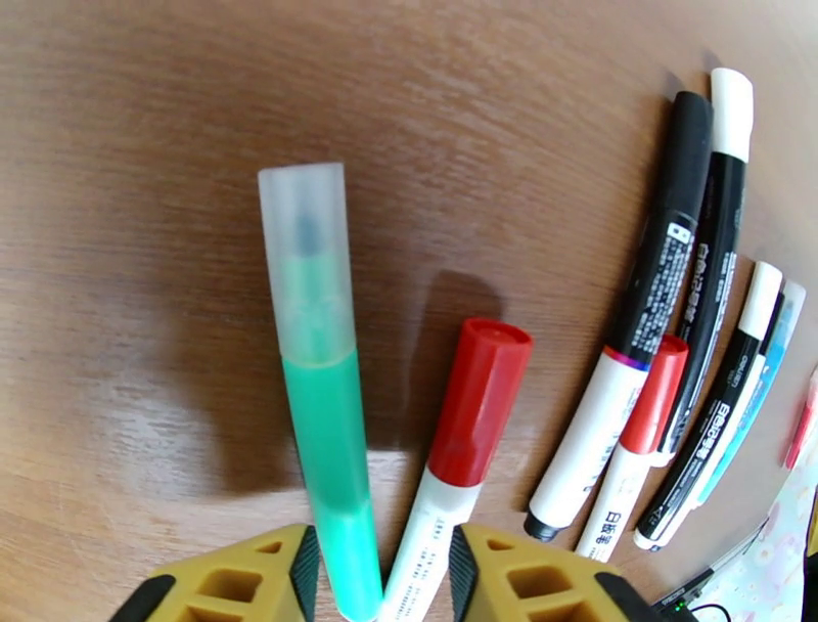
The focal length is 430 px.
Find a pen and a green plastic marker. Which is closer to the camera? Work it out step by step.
Pen: at (648, 301), depth ≈ 9.8 cm
Green plastic marker: at (302, 197), depth ≈ 6.5 cm
Comparison: 6.5 < 9.8
Closer to the camera: green plastic marker
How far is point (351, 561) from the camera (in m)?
0.10
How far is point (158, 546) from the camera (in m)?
0.10
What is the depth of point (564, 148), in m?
0.09
